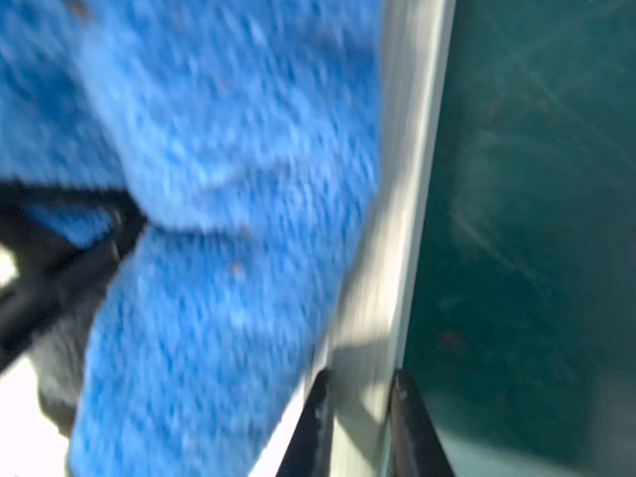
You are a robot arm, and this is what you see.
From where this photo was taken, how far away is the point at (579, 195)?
8.0 centimetres.
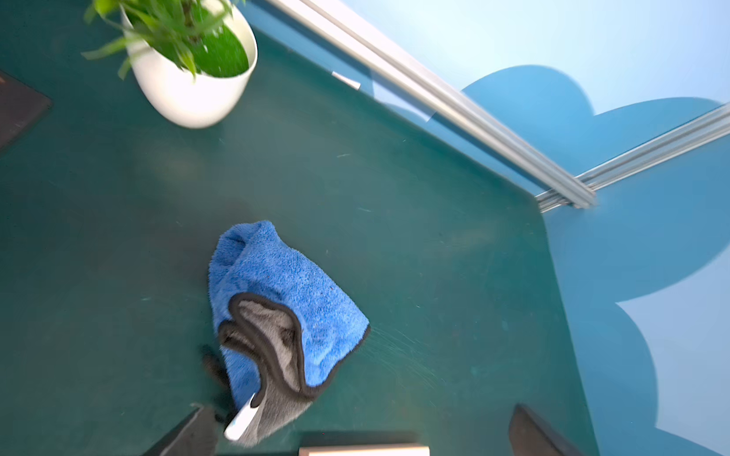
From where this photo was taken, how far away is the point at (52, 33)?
24.7 centimetres.
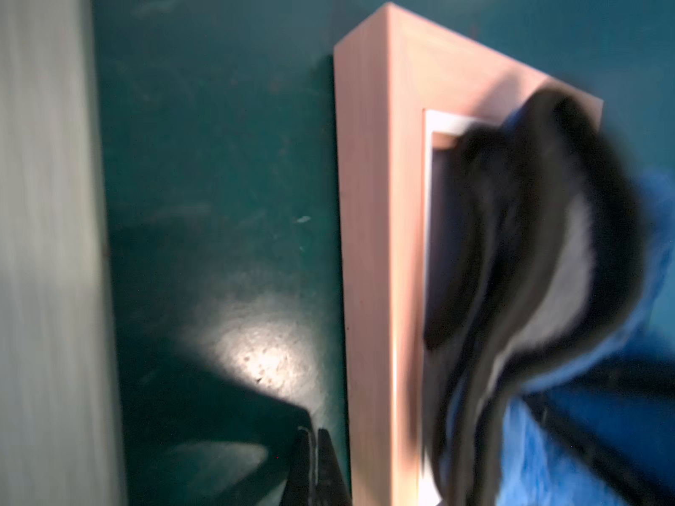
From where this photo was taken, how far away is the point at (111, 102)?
5.2 centimetres.
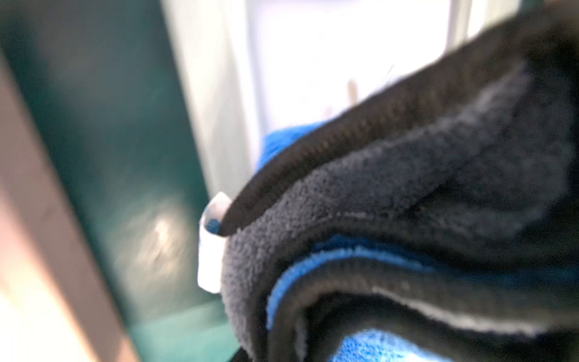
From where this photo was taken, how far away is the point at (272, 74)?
8.5 centimetres.
